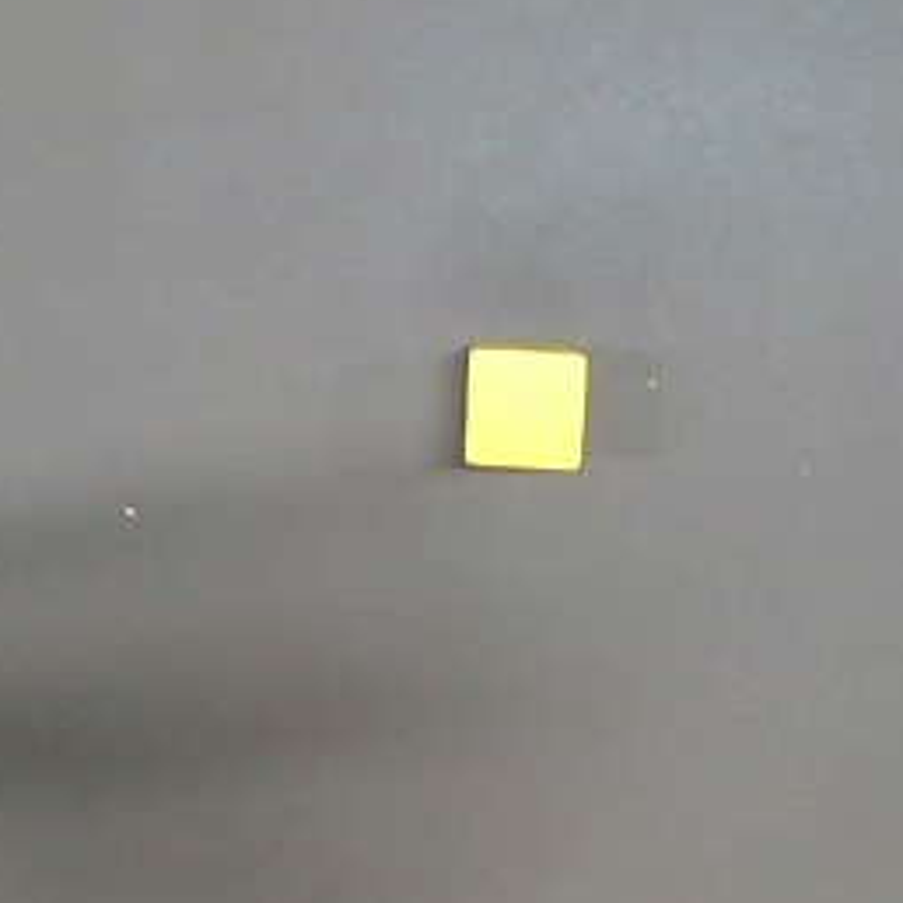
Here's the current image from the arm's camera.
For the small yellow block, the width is 5 cm.
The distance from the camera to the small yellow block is 57 cm.
